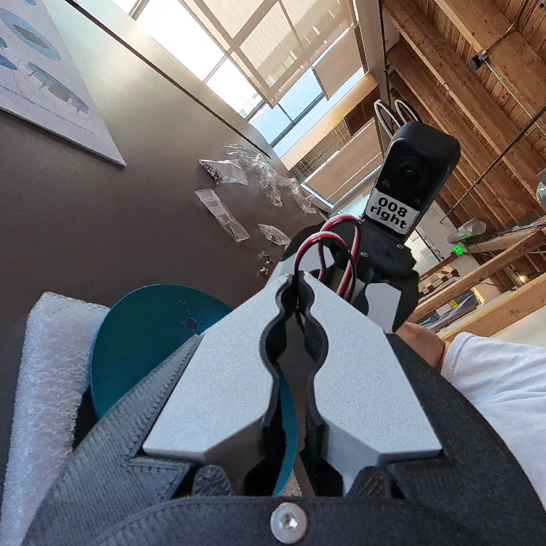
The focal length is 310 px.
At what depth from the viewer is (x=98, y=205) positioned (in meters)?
0.205

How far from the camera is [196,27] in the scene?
13.022 ft

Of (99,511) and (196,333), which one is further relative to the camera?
(196,333)

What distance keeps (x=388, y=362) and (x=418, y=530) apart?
0.042 m

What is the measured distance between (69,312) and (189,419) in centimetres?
8.7

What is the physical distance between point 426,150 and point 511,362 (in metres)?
0.297

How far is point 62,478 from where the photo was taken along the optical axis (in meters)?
0.060

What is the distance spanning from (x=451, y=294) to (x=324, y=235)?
4943mm

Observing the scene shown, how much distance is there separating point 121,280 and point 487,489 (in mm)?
178

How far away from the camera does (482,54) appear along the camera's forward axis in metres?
3.287

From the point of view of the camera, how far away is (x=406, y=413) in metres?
0.066

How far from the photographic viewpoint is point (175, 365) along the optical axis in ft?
0.282

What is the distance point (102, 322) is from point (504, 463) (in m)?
0.139

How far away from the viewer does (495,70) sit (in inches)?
129.67

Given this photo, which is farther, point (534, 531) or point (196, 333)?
point (196, 333)

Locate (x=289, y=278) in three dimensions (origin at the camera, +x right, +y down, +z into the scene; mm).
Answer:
(7, 4, 125)

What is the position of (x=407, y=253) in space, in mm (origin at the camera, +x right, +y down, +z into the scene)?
(111, -14, 251)

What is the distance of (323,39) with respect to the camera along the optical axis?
16.088 ft

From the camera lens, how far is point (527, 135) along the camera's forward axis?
4047 millimetres

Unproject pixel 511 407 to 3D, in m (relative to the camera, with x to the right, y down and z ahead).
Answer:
(0.247, 0.141, 0.292)
